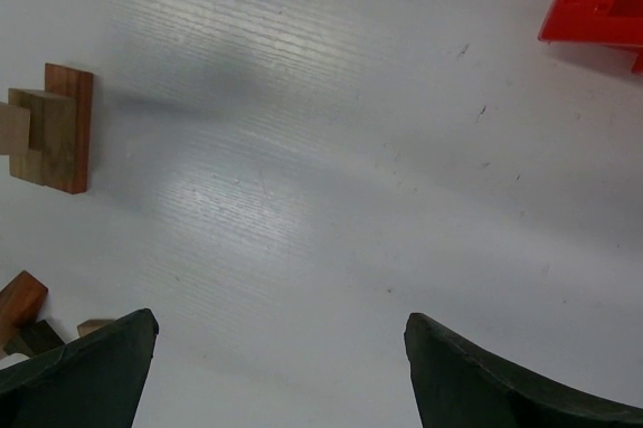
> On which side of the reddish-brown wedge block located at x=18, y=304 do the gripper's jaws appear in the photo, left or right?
right
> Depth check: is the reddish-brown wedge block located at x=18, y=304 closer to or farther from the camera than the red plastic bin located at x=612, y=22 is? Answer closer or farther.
farther
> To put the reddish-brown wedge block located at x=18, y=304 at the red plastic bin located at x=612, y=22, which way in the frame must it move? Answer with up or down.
up
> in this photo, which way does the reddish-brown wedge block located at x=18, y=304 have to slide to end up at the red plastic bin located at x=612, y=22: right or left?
right
